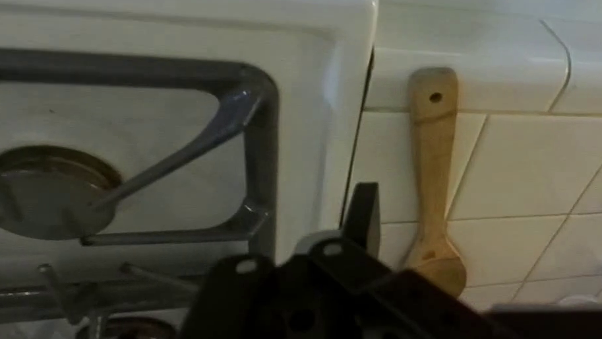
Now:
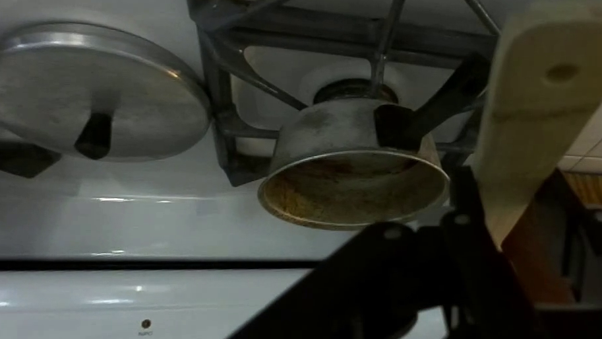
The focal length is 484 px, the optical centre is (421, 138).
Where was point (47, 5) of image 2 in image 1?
out of view
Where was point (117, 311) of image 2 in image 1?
out of view
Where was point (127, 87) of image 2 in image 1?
out of view
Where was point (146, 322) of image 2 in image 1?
out of view
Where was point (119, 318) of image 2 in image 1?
out of view
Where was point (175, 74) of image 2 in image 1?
out of view
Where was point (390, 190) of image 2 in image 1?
out of view
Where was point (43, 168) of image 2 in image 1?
out of view
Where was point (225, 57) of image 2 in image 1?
out of view
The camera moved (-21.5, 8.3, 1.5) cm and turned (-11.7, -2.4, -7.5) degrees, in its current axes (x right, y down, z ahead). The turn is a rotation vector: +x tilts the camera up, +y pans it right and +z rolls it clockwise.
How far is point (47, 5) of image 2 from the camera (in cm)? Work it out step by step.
Same point in image 1: out of view, so can't triangulate
Depth by eye ≈ 32.3 cm
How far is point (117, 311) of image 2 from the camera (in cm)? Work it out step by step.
Same point in image 1: out of view, so can't triangulate
Depth by eye ≈ 44.7 cm
